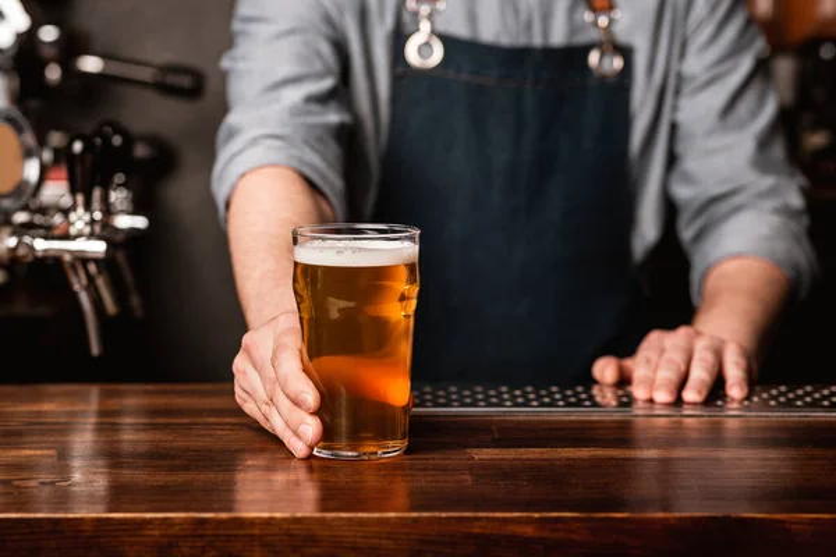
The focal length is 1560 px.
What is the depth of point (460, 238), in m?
1.561
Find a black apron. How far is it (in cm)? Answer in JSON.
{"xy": [514, 212], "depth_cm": 156.4}
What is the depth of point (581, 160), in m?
1.577
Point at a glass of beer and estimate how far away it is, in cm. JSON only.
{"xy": [360, 333], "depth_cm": 98.9}
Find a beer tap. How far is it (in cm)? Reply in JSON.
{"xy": [81, 231], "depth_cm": 129.5}
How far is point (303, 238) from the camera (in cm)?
100.7
